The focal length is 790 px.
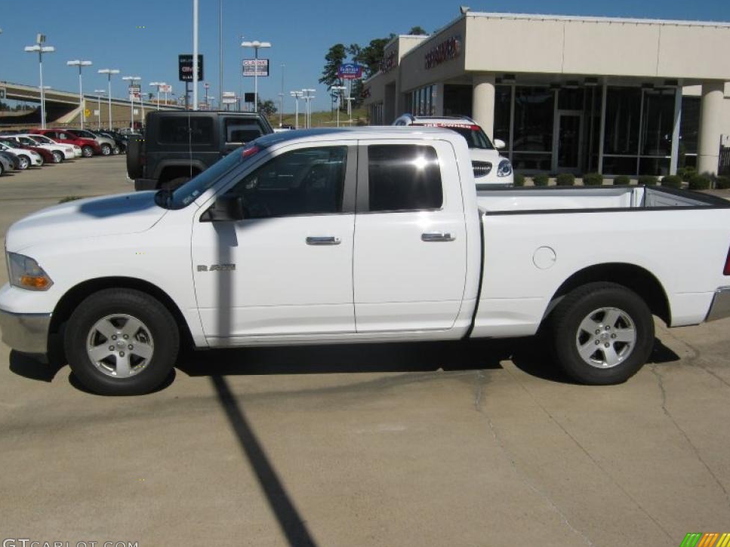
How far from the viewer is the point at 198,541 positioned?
12.6ft

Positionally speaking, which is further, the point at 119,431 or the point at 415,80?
the point at 415,80

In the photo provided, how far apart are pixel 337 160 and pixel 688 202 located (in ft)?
10.2

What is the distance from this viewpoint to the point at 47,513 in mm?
4100

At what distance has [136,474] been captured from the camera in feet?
14.9

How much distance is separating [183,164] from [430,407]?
30.4ft

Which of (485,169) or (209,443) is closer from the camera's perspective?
(209,443)

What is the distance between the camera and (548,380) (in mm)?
6284

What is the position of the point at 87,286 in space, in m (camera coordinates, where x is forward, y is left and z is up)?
(5.62, 1.98, -0.09)

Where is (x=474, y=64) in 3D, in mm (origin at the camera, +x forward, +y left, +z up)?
(26531, -3687, 7041)

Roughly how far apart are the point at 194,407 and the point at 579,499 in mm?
2750

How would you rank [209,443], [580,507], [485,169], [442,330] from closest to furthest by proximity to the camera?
[580,507]
[209,443]
[442,330]
[485,169]

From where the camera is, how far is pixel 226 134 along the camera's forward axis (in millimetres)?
14052

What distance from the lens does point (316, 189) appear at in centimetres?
576

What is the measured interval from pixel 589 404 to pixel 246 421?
98.0 inches

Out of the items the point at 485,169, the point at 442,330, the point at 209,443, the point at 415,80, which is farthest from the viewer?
the point at 415,80

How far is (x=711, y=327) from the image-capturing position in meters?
7.97

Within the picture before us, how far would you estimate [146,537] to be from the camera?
386cm

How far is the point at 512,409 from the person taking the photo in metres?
5.63

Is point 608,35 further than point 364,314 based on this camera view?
Yes

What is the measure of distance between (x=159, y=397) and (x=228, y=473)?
1472 millimetres

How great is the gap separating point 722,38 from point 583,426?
25927 mm

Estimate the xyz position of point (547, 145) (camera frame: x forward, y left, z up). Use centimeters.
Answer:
(3057, -710, 496)
